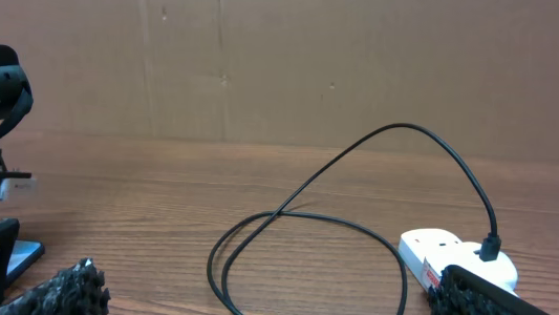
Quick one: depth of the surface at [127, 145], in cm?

About 63.1 centimeters

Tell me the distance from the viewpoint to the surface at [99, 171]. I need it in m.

About 0.535 meters

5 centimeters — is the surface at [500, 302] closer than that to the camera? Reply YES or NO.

NO

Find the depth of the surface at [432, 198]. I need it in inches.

About 18.8 inches

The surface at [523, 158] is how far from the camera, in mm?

About 596 millimeters

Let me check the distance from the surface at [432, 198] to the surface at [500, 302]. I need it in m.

About 0.440 meters

